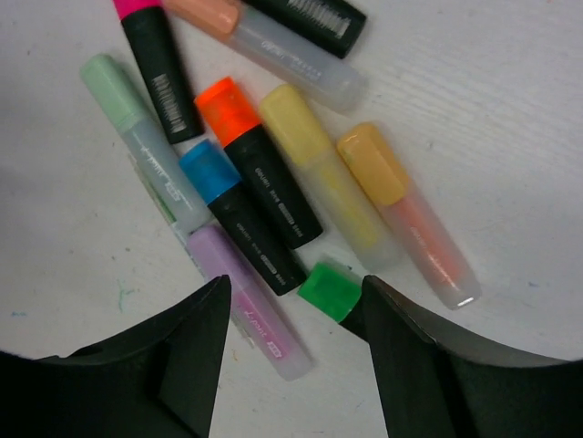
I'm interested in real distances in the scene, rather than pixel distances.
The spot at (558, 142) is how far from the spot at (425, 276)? I'd say 9.8 centimetres.
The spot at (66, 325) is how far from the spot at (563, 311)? I'd say 35.3 centimetres.
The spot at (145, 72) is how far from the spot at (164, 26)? I'd say 2.8 centimetres.
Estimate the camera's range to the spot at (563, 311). Estimated at 20.3 centimetres.
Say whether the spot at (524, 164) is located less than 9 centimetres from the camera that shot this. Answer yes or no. no
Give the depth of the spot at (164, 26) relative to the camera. It's about 20.0 centimetres away.
